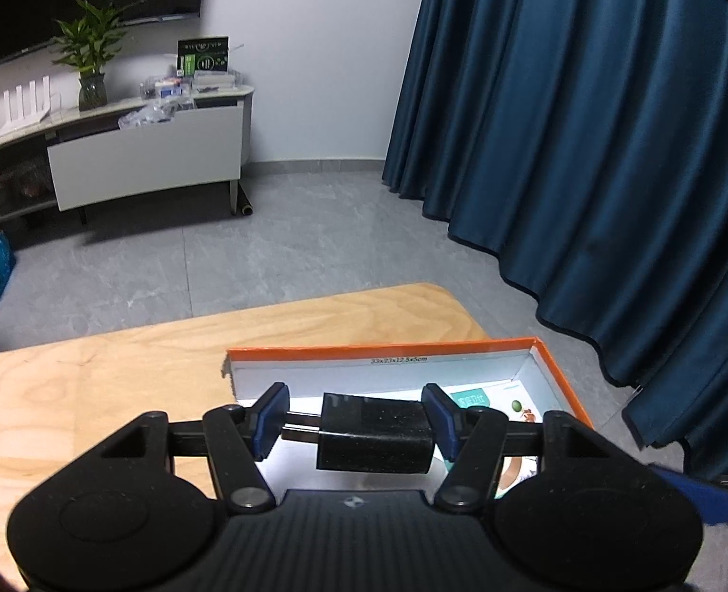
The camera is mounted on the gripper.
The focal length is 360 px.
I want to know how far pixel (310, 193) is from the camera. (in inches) The camera is separated from pixel (310, 193) by 55.6 inches.
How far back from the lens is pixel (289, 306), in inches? Pixel (289, 306) sits 11.6 inches from the camera.
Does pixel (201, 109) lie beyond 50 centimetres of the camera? Yes.
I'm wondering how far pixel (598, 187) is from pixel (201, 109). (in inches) Pixel (201, 109) and pixel (598, 187) sit about 44.0 inches from each other.
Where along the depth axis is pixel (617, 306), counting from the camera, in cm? From the viewpoint of this photo, pixel (617, 306) is 82.2 centimetres away.
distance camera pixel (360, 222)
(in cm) Relative to the camera, pixel (360, 222) sits at a depth of 127.3 centimetres.
